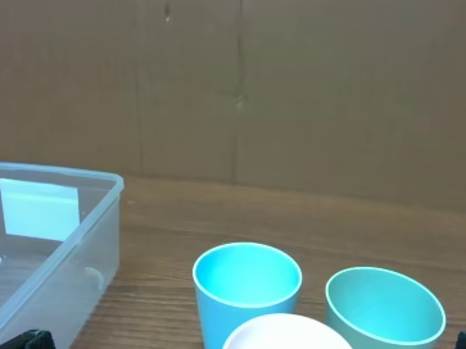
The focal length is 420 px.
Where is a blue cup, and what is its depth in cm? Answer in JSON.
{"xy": [247, 276], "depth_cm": 33.4}
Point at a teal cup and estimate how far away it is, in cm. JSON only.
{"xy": [384, 311], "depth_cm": 31.4}
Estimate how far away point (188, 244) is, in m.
0.48
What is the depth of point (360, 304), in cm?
31.7
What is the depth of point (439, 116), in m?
0.56
